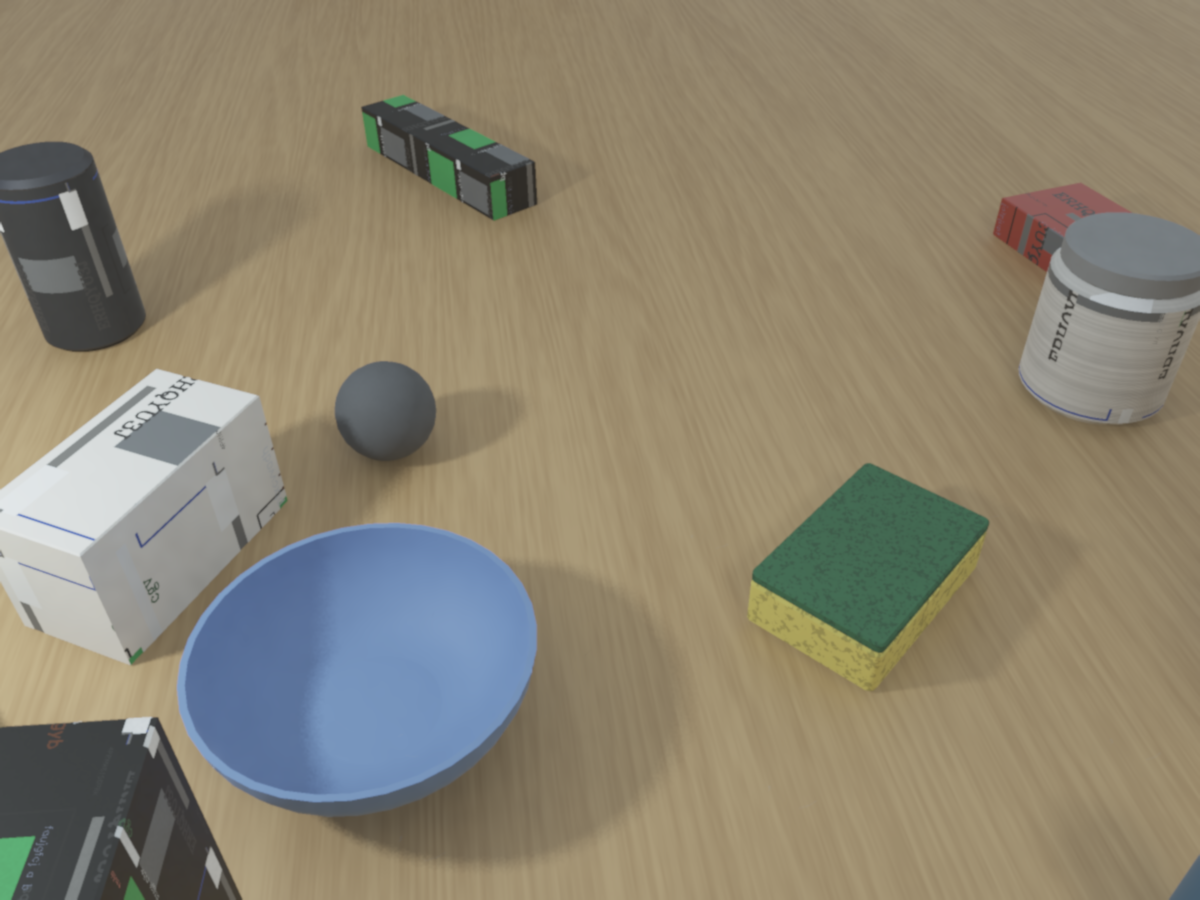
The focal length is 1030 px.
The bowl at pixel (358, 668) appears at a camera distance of 474 millimetres.
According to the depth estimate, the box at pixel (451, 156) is 835 millimetres from the camera.
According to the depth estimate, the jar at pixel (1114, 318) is 566 millimetres from the camera.
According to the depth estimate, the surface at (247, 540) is 543 millimetres from the camera.
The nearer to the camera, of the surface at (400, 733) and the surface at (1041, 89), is the surface at (400, 733).
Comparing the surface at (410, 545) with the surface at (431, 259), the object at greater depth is the surface at (431, 259).
